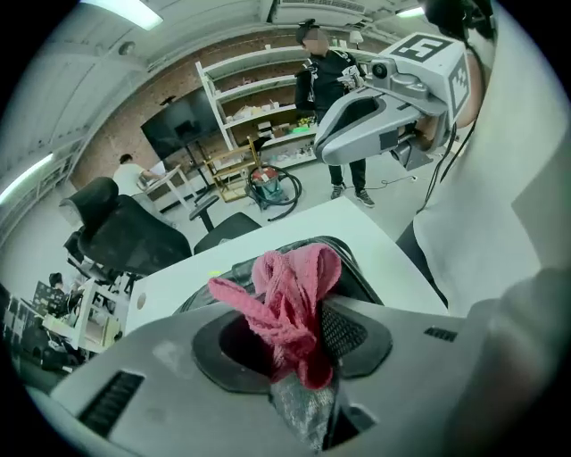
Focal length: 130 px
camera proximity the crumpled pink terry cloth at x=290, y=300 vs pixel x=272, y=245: The crumpled pink terry cloth at x=290, y=300.
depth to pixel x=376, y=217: 1296 millimetres.
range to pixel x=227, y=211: 1855 millimetres.
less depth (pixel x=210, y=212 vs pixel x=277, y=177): Pixel x=277, y=177.
